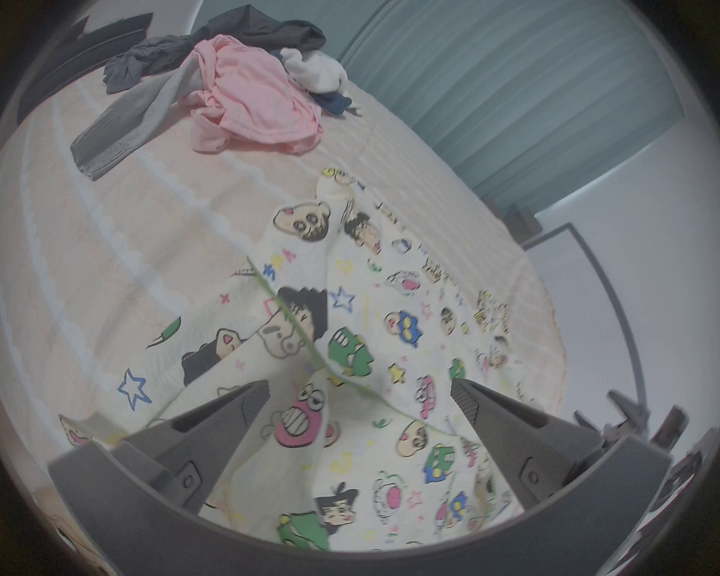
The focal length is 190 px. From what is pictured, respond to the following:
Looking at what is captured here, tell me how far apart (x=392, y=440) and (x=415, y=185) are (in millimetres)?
513

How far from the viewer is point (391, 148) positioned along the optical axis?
48.0 cm

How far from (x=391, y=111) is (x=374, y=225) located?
127.4 centimetres

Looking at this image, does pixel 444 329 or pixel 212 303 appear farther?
pixel 444 329

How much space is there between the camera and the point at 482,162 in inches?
41.08

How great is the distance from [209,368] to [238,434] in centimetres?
6.8

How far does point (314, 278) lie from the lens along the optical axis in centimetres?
15.4

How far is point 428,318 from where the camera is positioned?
0.26 metres

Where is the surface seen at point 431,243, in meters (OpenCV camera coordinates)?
(0.140, -0.085, 0.357)

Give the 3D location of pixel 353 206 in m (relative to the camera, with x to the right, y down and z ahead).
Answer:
(-0.008, -0.105, 0.239)

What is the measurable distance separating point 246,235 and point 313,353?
0.402ft

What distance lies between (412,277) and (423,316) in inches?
2.27

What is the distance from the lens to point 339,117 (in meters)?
0.39

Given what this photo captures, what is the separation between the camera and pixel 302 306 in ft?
0.45

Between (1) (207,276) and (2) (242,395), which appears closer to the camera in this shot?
(2) (242,395)

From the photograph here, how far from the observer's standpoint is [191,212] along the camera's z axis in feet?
0.45

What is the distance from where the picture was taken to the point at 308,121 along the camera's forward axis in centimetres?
23.6

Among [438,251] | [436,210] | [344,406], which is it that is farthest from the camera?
[436,210]

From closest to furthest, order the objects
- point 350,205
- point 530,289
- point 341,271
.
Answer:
point 341,271 < point 350,205 < point 530,289

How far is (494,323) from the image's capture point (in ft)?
1.25

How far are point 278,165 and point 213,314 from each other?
202 mm

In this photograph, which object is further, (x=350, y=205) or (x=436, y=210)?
(x=436, y=210)

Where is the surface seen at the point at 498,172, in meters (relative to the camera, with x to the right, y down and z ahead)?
(1.004, -0.831, 1.081)
